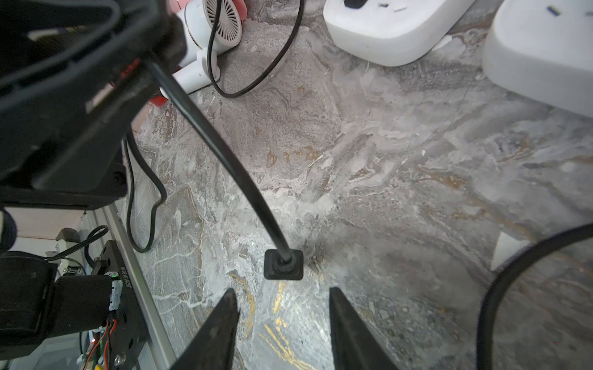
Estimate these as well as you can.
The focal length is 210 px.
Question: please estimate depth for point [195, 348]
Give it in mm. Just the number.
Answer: 60

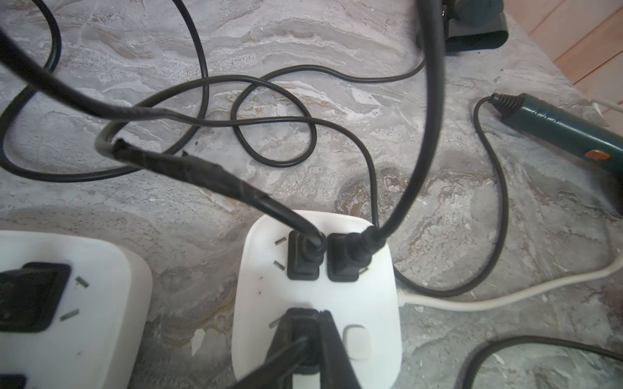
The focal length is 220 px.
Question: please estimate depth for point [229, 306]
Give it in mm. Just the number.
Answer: 140

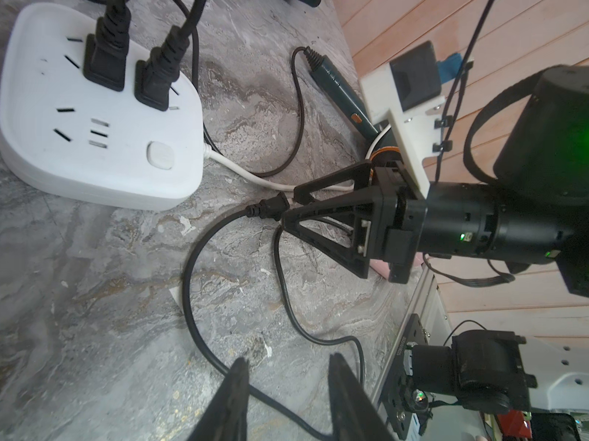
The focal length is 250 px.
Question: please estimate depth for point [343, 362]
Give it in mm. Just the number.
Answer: 86

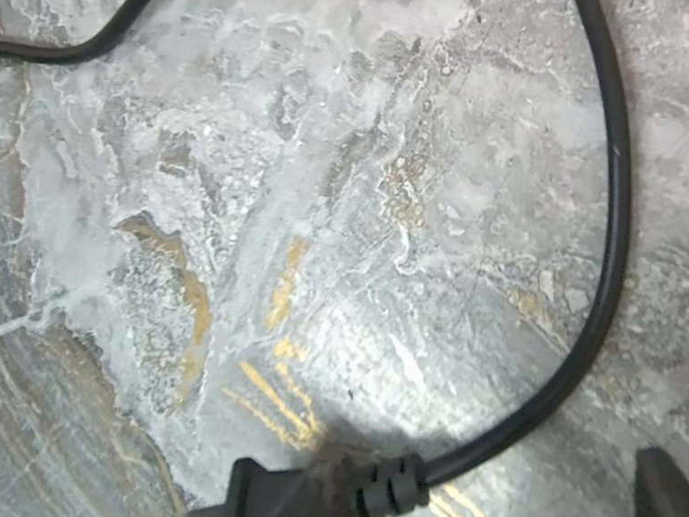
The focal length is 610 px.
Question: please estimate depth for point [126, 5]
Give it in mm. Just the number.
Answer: 197

